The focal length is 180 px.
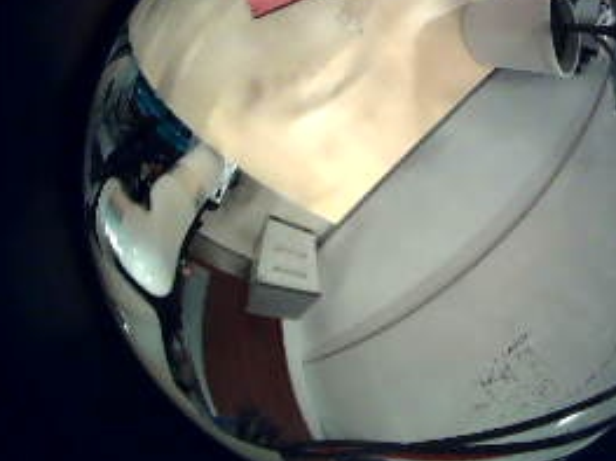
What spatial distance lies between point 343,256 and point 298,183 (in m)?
0.94

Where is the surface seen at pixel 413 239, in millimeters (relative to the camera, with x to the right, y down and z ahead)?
(481, 68, 748)

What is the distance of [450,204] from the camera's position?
1.931ft

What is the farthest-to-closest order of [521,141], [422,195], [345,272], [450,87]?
[345,272], [422,195], [521,141], [450,87]

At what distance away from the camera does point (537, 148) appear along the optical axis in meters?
0.21

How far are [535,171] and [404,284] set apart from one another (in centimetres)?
75.5

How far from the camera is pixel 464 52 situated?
5.24 inches

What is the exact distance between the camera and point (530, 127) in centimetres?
22.2

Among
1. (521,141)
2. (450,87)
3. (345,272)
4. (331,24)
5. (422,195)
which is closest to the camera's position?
(331,24)

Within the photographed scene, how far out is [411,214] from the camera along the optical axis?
802 mm

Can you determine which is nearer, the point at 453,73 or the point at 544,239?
the point at 453,73

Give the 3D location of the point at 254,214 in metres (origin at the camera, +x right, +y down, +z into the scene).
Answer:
(-0.407, -0.106, 1.421)

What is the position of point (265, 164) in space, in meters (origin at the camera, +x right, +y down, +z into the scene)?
(-0.096, -0.129, 0.378)

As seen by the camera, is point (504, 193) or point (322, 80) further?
point (504, 193)

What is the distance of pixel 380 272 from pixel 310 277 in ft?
1.60

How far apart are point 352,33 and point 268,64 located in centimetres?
15.9

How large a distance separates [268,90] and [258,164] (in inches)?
5.93

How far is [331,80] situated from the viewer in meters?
0.25

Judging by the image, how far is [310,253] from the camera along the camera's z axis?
1332 mm

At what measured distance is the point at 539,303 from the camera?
0.21m

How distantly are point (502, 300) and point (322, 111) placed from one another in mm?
754

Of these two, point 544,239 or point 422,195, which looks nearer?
point 544,239

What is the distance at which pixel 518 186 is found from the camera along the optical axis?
1.000ft
